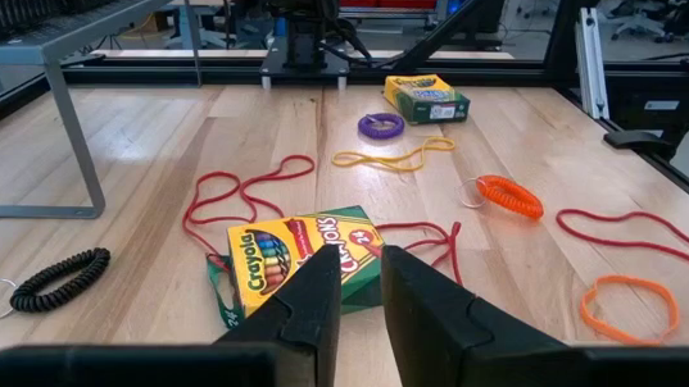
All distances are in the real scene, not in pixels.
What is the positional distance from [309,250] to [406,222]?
0.337ft

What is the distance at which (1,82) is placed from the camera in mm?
2163

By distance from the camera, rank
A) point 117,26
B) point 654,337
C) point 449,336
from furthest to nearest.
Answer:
point 117,26
point 654,337
point 449,336

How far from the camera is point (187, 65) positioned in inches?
23.66

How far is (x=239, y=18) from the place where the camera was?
2226 millimetres

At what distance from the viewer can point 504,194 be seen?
0.360 metres

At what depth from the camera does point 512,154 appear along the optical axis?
43.6 centimetres

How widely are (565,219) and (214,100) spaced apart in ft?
1.403

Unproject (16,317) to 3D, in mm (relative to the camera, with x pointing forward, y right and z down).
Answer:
(243, -201, 76)

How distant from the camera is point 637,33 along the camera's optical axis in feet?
12.257

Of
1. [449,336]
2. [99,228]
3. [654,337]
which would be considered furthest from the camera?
[99,228]

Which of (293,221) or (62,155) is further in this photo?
(62,155)

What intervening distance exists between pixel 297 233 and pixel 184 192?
0.143m

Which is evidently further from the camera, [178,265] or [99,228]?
[99,228]

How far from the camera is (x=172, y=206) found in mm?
344

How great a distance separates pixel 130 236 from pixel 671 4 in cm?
466.9

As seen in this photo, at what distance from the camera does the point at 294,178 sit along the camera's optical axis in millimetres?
385

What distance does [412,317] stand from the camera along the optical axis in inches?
3.13

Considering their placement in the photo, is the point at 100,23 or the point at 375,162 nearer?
the point at 100,23

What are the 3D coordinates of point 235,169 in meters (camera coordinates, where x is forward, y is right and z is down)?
(0.398, -0.106, -0.023)

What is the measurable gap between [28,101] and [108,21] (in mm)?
292

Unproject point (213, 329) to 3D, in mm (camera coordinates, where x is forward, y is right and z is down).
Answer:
(242, -77, 81)

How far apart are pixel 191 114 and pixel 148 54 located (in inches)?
9.55
